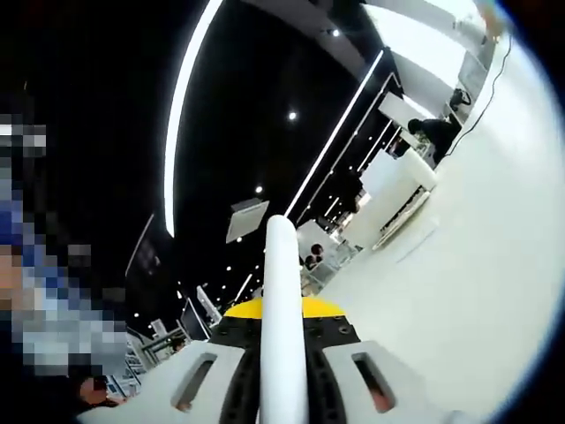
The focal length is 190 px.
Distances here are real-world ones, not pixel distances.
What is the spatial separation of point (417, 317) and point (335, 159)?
537.8 cm

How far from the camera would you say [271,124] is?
2.752 metres

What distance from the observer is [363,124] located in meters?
4.573

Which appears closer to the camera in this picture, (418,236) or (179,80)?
(418,236)

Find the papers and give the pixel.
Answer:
(282, 310)

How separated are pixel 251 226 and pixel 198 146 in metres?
2.168

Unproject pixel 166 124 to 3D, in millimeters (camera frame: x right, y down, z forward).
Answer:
(-1101, -840, 1352)

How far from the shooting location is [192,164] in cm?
234.3

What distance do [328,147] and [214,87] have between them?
3.223 meters

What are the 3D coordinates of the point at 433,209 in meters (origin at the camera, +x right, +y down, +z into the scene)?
(0.357, -0.011, 0.339)

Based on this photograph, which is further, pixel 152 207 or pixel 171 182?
pixel 152 207

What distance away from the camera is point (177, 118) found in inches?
52.68

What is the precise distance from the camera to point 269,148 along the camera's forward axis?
3.136 metres

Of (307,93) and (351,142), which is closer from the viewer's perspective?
(307,93)

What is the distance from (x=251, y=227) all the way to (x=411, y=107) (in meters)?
5.422

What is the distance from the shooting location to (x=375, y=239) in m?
0.660

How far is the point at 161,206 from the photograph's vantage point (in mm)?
2352

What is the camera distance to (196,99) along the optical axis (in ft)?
5.597
